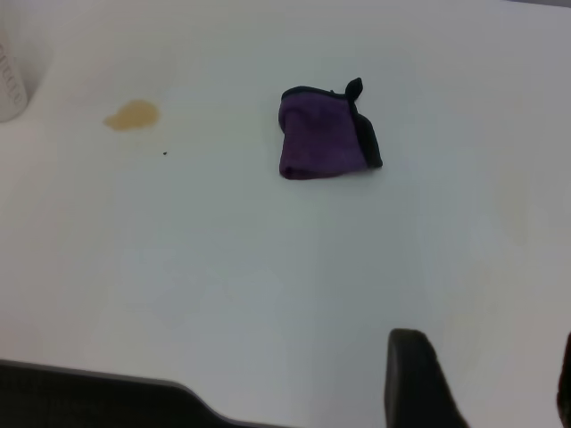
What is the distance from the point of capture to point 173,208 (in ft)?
1.849

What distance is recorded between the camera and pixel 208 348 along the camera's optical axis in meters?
0.486

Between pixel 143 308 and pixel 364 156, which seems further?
pixel 364 156

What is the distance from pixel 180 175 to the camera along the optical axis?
0.586 m

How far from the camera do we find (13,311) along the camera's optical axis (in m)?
0.501

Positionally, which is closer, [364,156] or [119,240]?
[119,240]

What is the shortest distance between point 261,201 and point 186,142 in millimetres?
117

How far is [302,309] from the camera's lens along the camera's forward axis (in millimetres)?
506

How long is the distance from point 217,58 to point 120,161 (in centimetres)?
19.0

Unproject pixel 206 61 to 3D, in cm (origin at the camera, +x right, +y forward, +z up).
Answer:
(-9.2, 67.8, 19.5)

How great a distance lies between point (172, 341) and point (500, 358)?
292mm

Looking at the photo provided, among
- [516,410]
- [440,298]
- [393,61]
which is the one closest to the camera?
[516,410]

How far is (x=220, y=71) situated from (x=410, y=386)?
0.619 m

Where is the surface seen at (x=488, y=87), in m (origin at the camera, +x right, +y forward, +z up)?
(0.251, 0.662, 0.159)

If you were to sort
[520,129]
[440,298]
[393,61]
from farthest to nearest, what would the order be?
[393,61] > [520,129] > [440,298]

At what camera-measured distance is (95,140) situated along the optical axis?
0.608 m

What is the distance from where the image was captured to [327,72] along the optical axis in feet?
2.206

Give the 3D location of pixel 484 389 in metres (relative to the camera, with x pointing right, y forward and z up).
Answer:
(0.176, 0.471, -0.147)

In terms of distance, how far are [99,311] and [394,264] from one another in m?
0.283

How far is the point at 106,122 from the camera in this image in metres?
0.623

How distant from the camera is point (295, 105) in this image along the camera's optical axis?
2.000 ft

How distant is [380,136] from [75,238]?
346 millimetres
